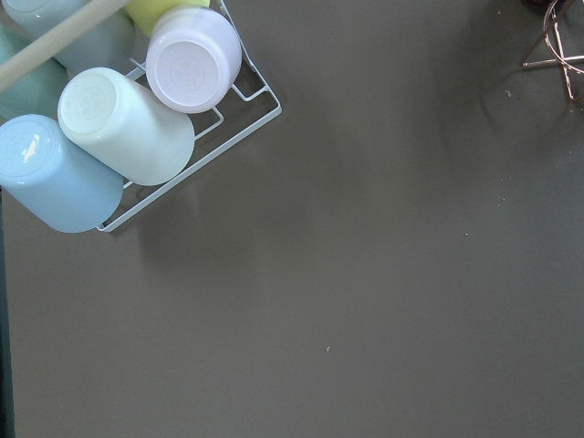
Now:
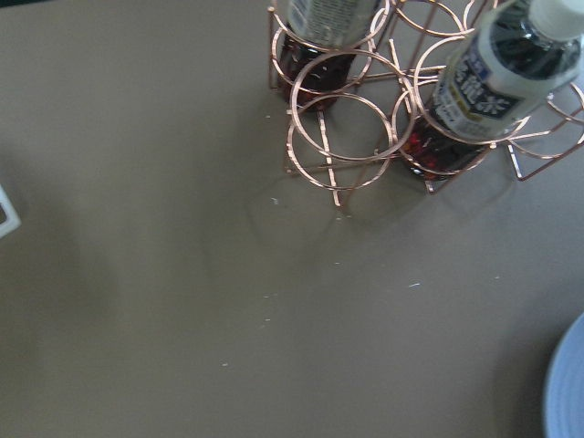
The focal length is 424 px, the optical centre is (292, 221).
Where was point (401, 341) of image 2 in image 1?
out of view
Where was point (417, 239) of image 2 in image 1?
out of view
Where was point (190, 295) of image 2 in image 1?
[431, 175]
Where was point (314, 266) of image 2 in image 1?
[547, 154]
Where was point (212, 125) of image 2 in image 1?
[446, 22]
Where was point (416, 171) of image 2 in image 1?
out of view
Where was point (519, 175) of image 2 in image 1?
out of view
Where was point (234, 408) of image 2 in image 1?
[474, 270]
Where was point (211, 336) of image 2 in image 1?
[451, 210]
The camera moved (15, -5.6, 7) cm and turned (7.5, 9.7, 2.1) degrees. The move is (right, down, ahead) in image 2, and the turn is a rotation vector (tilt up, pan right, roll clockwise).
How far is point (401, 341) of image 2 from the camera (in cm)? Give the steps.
Same point in image 1: out of view, so can't triangulate
Estimated depth ≈ 36.2 cm
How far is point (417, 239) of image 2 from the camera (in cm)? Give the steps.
Same point in image 1: out of view, so can't triangulate
Estimated depth ≈ 38.7 cm
